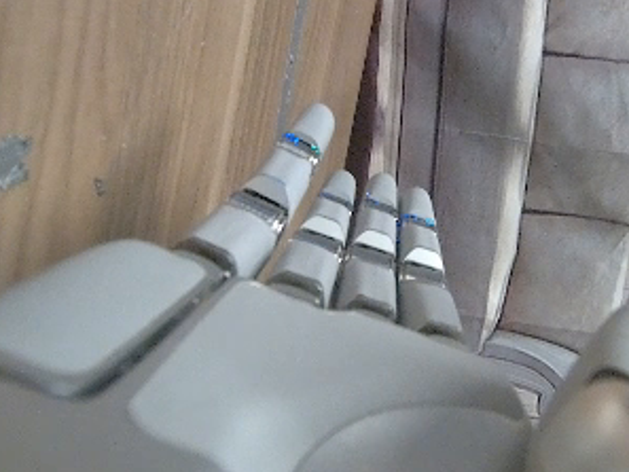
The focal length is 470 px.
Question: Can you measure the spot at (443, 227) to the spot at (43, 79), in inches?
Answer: 19.8

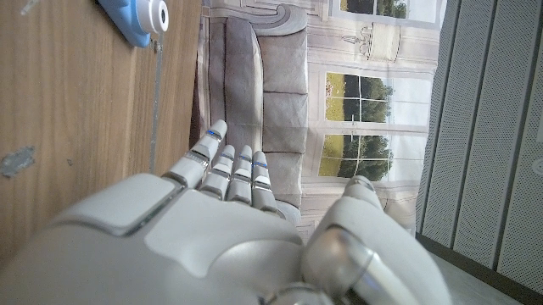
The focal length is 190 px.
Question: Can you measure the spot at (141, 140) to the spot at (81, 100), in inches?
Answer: 5.1

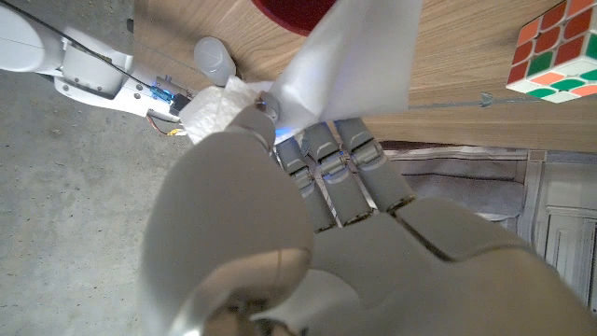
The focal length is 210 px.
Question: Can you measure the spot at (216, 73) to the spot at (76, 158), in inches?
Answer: 19.1

